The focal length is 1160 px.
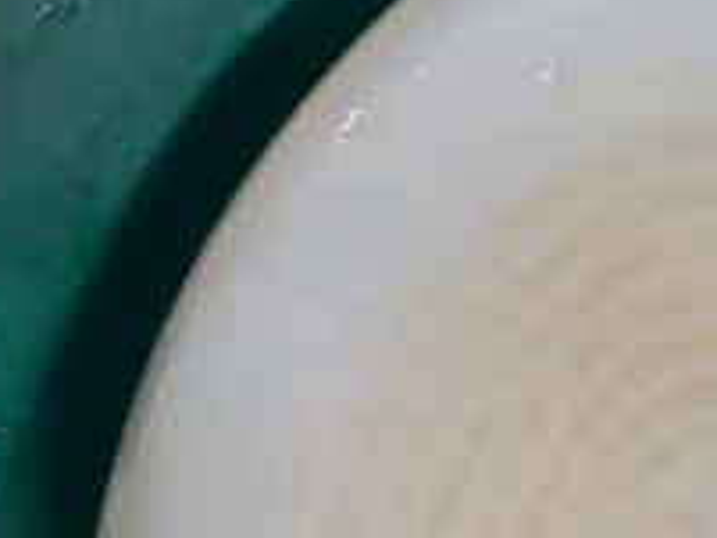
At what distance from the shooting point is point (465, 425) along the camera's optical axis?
0.166 meters

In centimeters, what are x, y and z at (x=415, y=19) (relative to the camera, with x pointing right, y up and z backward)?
(0.6, 3.1, -14.8)

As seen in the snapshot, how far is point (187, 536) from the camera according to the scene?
148mm

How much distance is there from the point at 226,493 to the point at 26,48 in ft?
0.203

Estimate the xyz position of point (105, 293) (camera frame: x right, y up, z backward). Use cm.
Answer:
(-3.1, -0.3, -13.8)

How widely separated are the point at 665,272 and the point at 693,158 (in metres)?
0.017

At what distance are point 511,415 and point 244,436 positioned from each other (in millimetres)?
41

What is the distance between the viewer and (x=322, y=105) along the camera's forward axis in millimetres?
146

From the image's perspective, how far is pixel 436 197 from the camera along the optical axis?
0.513 ft

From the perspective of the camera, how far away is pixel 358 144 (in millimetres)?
150

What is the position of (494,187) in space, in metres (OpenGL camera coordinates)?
(0.017, 0.011, -0.160)

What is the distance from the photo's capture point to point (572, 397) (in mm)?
174

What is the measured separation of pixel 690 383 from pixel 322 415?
6.0 centimetres

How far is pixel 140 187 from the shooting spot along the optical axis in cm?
13.7

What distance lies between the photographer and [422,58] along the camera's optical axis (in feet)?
0.494

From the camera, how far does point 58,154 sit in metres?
0.132
